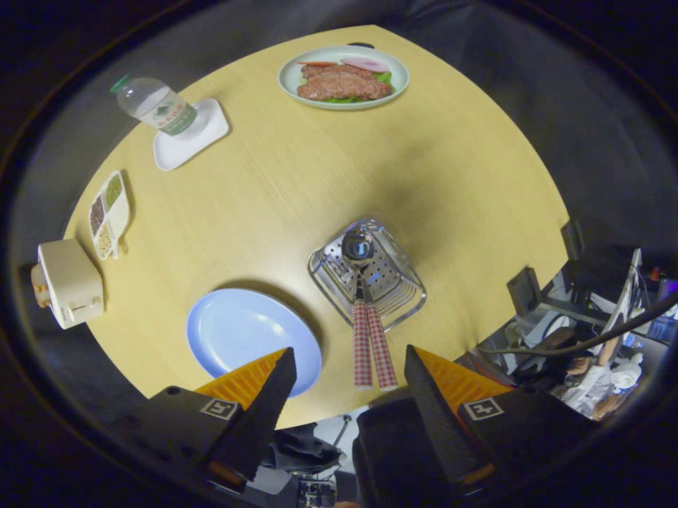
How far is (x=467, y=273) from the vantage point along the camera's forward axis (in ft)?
0.985

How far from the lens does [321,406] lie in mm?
304

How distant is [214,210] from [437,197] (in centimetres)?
31.2

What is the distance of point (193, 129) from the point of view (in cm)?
25.7

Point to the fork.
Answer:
(383, 349)

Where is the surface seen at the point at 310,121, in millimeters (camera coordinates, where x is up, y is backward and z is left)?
(222, -283, 46)

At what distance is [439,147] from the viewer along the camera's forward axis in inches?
11.23

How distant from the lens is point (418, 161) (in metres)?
0.286

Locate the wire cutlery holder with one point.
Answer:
[396,296]

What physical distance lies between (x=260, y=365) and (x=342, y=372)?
23.3 centimetres

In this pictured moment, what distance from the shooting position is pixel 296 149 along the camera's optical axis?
0.940ft

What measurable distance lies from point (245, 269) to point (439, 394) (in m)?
0.281

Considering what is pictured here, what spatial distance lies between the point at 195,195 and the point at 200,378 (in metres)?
0.361

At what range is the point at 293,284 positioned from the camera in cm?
29.4

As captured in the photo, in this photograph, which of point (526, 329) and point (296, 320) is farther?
point (526, 329)

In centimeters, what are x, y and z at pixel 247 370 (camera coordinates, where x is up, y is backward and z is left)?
(-7.1, -10.3, 5.1)

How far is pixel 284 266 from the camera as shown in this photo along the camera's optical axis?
0.294 metres

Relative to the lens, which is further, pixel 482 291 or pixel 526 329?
pixel 526 329

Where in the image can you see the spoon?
(359, 248)

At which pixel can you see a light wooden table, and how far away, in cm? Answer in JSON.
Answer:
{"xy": [297, 183], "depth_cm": 29.0}

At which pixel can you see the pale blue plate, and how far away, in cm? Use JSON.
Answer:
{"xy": [241, 328], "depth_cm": 29.2}
